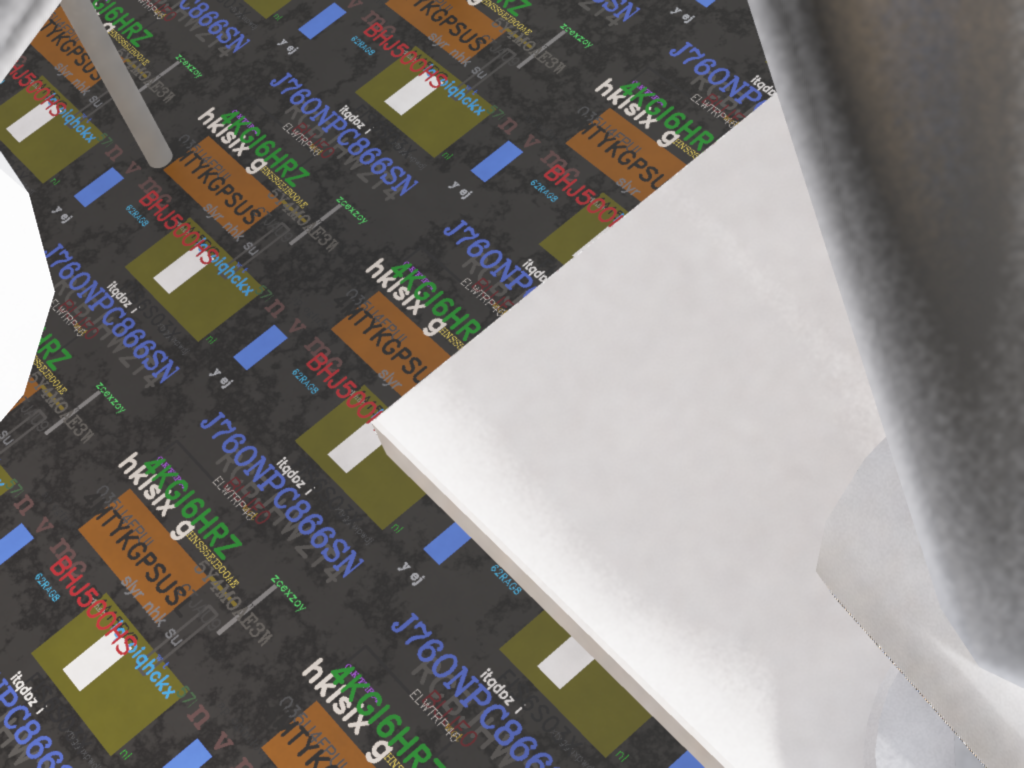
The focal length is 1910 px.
From the camera's viewpoint, the closer of the point at x=432, y=107 and the point at x=149, y=703 is the point at x=149, y=703.
The point at x=787, y=489 sits 705 millimetres from the camera.
Measured from the camera, the closer of the point at x=783, y=427 and the point at x=903, y=519 is the point at x=903, y=519.
Along the optical axis, the point at x=956, y=731 is offset behind the point at x=1014, y=58 by 254 millimetres.
Between the point at x=903, y=519 and the point at x=787, y=489, the distance is 213 millimetres.
